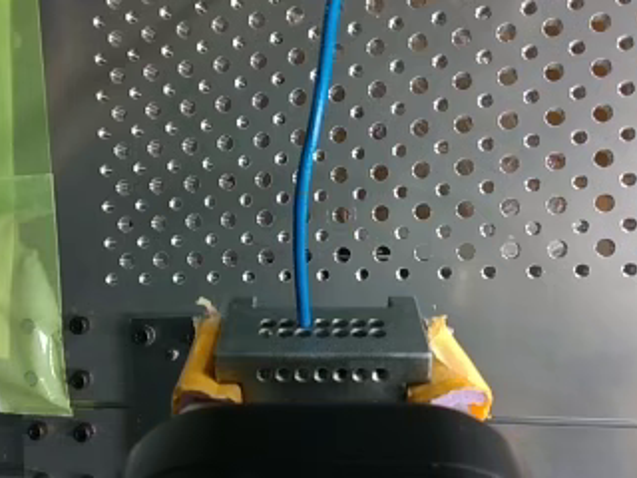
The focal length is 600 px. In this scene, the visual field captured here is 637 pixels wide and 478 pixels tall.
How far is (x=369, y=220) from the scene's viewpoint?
0.30 meters

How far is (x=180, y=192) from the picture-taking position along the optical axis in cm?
31.9

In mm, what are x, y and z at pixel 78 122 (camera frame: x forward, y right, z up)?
(332, -132, 64)

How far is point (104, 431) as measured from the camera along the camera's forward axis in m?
0.33

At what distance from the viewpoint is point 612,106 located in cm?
27.1

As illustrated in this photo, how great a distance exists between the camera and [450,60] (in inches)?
11.28

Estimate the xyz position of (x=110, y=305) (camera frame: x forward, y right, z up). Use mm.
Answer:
(329, -115, -37)

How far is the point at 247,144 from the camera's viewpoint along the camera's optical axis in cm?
31.0

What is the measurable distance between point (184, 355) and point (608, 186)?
222 mm

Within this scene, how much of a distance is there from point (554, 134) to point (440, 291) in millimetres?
88

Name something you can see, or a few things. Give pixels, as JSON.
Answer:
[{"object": "cable", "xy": [305, 180]}]

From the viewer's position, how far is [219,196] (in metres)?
0.31

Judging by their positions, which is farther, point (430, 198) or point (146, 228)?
point (146, 228)

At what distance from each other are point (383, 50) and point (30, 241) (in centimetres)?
22.0

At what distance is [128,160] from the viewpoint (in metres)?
0.33

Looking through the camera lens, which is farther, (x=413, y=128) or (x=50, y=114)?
(x=50, y=114)

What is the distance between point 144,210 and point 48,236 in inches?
2.38

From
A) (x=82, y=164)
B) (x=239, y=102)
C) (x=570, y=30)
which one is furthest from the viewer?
(x=82, y=164)
